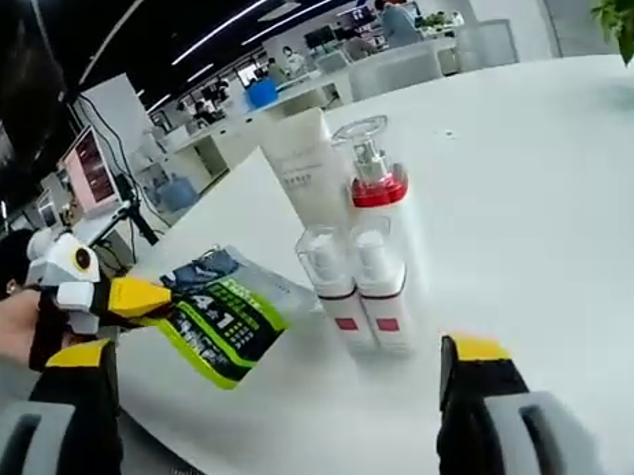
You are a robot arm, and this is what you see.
Estimate depth: the white tube located at <304, 169>. (in centimeters)
around 20.1cm
depth from camera for the surface at <449, 13>
(in centimeters)
around 342.7cm
Estimate the true distance between the white tube located at <304, 169> and the red collar located at <369, 182>. (in centimeters)
around 4.8cm
Can you tell how far the surface at <114, 118> is from the camera in centimeters?
around 326.1cm
Distance of the red collar located at <369, 182> from the lens in centimeters?
around 18.5cm
Range to the surface at <370, 223> in centimeters?
around 16.8cm
